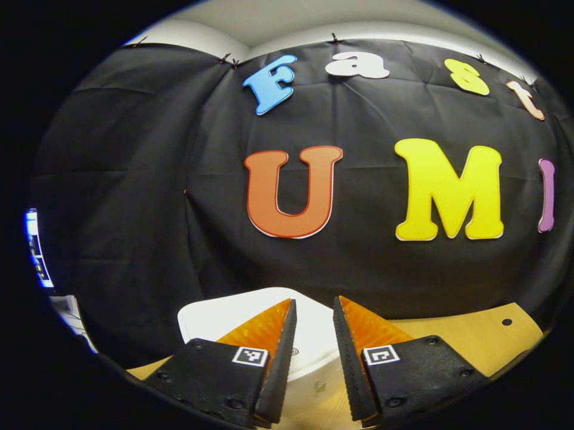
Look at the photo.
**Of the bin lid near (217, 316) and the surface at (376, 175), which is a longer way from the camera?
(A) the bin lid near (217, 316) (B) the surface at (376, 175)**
B

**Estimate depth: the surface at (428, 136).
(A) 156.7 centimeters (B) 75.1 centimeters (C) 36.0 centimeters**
C

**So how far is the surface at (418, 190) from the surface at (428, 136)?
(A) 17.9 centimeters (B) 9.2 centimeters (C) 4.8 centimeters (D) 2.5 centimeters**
A

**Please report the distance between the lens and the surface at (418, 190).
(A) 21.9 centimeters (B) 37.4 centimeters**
B

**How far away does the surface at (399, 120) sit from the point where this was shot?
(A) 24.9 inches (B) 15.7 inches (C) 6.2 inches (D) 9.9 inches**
B

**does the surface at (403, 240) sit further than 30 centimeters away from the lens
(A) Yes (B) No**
A

